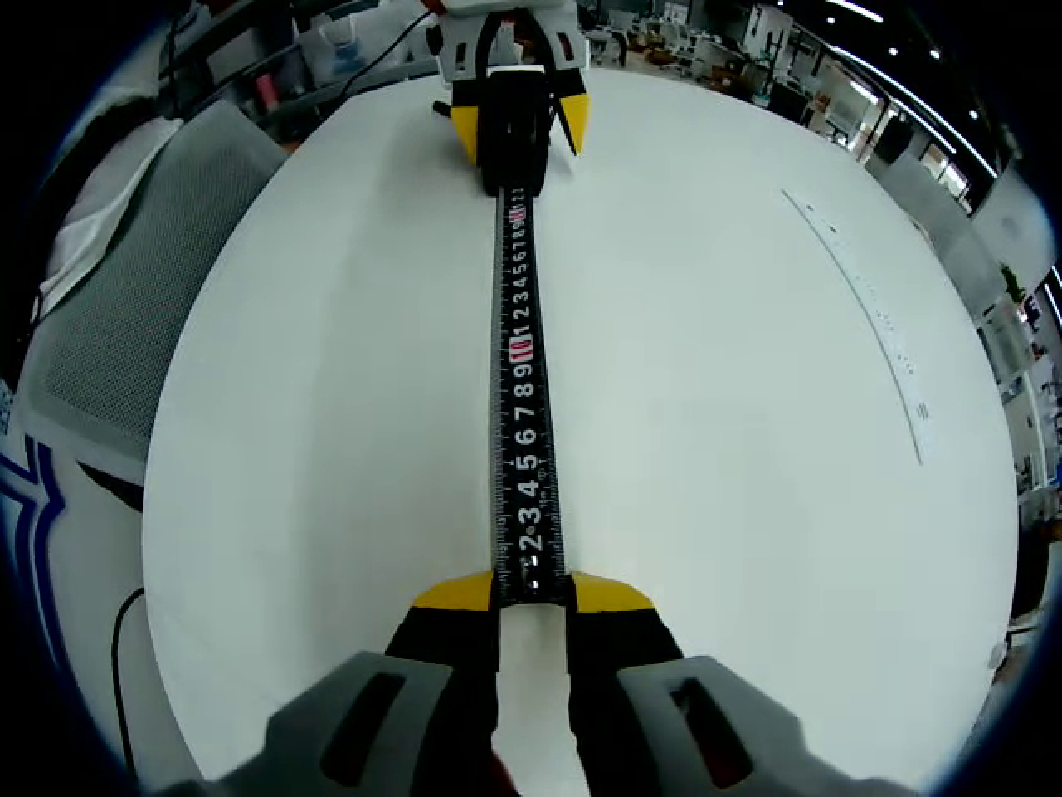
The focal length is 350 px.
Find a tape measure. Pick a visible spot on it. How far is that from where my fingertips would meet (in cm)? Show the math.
Where the fingertips would meet: pixel (547, 571), depth ≈ 12.5 cm
Tape measure: pixel (528, 547), depth ≈ 11.9 cm
Forward = object depth − fingertip depth = 11.9 − 12.5 = -0.6 cm
Right of the fingertips ≈ -0.7 cm
Down from the fingertips ≈ -1.3 cm
Distance = √(forward² + right² + down²) = √((-0.6)² + (-0.7)² + (-1.3)²) = 1.6 cm
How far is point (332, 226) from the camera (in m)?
0.205
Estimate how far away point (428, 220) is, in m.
0.202
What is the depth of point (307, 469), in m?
0.140
